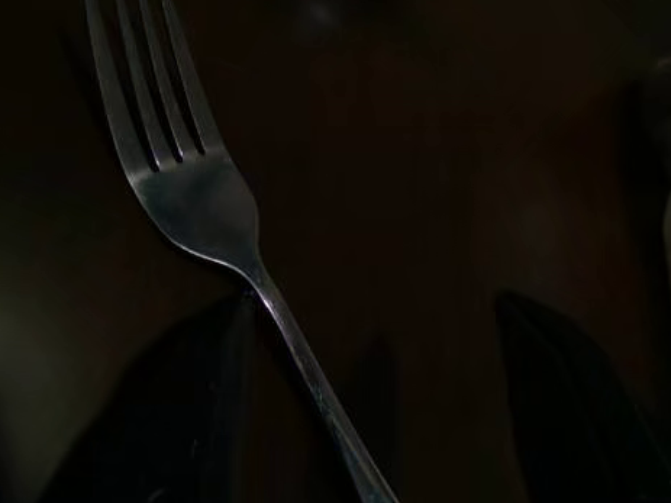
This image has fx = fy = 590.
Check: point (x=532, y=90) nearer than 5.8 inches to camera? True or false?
false
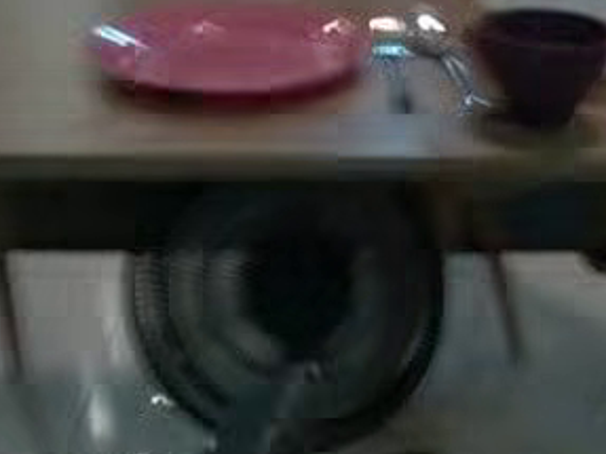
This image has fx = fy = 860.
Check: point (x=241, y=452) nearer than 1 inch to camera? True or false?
false
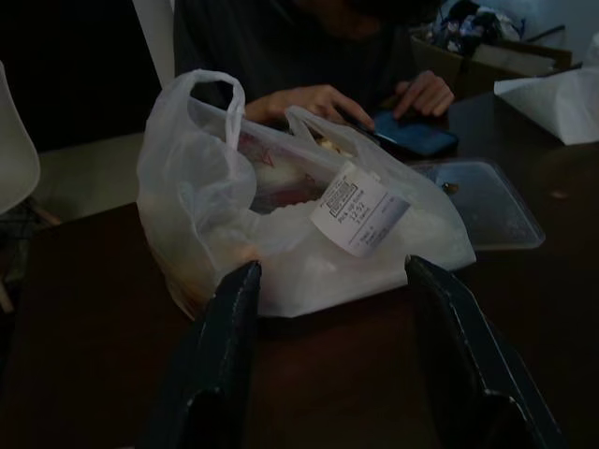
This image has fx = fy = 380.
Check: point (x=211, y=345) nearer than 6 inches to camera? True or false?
true
